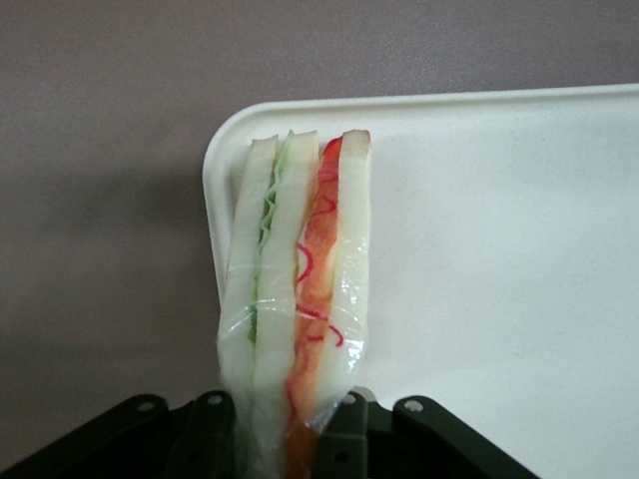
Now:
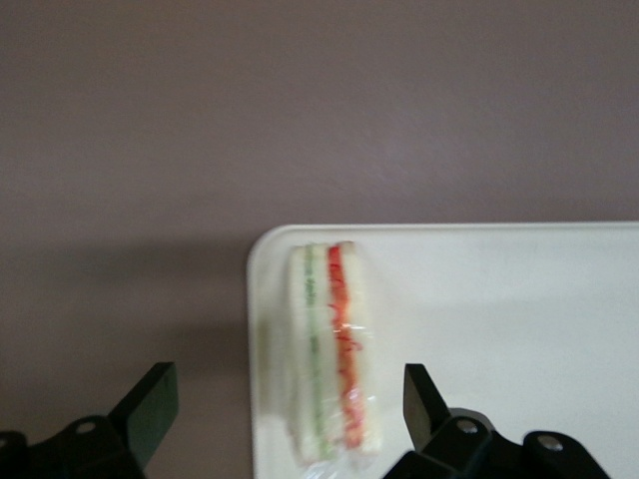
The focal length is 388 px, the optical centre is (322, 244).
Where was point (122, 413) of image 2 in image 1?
on the gripper
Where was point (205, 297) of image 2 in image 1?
[140, 228]
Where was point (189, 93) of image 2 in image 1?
out of view
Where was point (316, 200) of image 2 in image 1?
[304, 58]
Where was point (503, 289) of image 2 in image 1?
[611, 200]
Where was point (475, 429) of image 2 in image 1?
on the gripper
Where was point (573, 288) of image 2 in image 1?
out of view
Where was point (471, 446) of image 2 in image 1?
on the gripper
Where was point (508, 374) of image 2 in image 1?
[605, 328]
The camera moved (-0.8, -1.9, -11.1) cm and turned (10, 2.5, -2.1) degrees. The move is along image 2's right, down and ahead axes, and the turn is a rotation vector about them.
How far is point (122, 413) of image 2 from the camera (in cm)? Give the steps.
Same point in image 1: it moves with the camera, so can't triangulate
Depth by eye ≈ 11.4 cm
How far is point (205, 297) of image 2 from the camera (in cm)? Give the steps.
Same point in image 1: (140, 228)
Lens distortion: small
Without the rotation = (140, 228) rotated by (-10, -2.5, 2.1) degrees = (117, 289)
Shift in x = 117 − 205 = -88 px
Pixels from centre = 117 − 322 = -205 px
Depth = (focal length × move right − pixels from centre × move ahead) / shift = (388 × (-0.8) − (-205) × (-11.1)) / (-88) = (-310.4 − 2275.5) / (-88) = -2585.9 / (-88) = 29.4 cm
